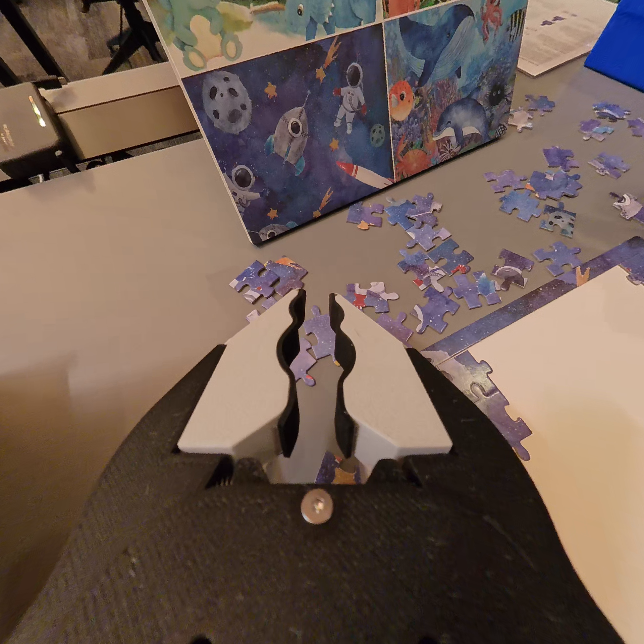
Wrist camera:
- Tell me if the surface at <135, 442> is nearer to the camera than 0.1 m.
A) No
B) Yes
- B) Yes
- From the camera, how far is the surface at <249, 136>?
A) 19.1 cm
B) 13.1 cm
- A) 19.1 cm
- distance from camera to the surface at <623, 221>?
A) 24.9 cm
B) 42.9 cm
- A) 24.9 cm
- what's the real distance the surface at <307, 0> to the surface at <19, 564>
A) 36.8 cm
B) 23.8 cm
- A) 36.8 cm
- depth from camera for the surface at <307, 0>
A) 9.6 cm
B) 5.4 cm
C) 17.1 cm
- C) 17.1 cm
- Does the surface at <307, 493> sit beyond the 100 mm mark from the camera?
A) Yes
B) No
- B) No
